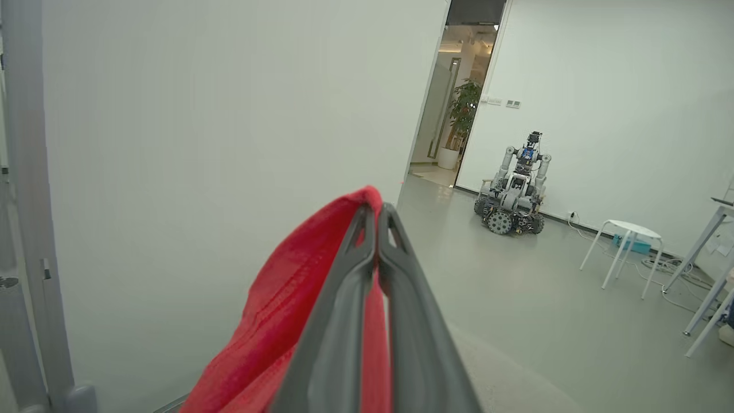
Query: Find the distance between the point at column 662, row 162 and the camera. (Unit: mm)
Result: about 2672 mm
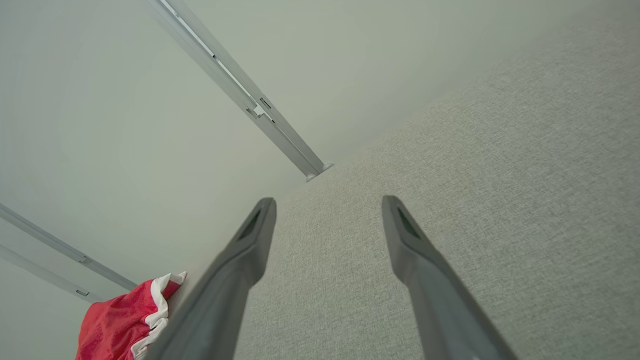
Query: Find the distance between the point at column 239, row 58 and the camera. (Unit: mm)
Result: about 641 mm
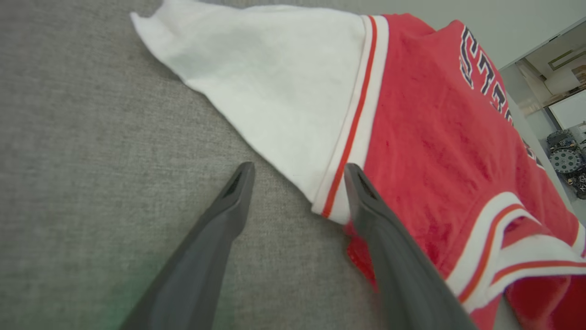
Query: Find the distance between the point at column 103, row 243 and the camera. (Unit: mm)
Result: about 69 mm
